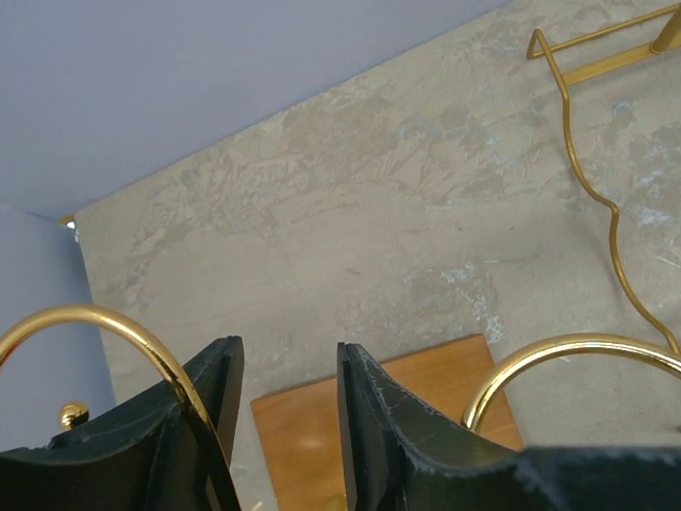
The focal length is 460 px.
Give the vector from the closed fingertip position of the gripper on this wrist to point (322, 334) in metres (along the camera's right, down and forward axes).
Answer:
(0.000, 0.049, 0.280)

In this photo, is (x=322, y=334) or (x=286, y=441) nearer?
(x=286, y=441)

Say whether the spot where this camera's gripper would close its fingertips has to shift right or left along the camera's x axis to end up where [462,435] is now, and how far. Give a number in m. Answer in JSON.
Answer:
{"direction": "right", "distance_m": 0.037}

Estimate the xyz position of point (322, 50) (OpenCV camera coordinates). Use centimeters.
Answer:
(-1.7, -18.7, 41.8)

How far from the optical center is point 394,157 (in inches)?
17.44

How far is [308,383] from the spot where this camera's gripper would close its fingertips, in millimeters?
290

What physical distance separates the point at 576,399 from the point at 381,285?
183 millimetres

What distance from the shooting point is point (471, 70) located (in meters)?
0.443

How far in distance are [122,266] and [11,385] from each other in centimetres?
15.3

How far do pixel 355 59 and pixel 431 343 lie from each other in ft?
0.911

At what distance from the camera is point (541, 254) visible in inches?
15.88

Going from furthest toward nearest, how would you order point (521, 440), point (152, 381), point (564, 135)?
point (152, 381)
point (564, 135)
point (521, 440)

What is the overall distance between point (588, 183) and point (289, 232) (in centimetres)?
27.0

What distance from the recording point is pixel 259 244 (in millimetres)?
455

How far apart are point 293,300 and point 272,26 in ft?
0.790

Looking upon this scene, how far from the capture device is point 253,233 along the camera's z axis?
0.458 metres

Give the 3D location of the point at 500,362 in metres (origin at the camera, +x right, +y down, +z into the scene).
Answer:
(0.130, 0.087, 0.379)

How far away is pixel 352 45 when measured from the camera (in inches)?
16.70

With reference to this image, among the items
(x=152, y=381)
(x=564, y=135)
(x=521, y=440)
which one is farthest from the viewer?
(x=152, y=381)

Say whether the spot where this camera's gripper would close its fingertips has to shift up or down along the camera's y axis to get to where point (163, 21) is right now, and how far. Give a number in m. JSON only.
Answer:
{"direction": "up", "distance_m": 0.197}

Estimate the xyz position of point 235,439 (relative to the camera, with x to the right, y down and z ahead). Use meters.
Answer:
(-0.100, 0.174, 0.426)

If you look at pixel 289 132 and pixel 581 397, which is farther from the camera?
pixel 289 132

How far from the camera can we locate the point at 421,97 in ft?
1.468

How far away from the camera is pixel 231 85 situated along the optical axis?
415mm

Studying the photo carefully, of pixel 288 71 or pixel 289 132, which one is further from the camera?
pixel 289 132

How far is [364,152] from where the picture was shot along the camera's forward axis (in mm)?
449

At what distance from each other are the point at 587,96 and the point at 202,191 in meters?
0.377
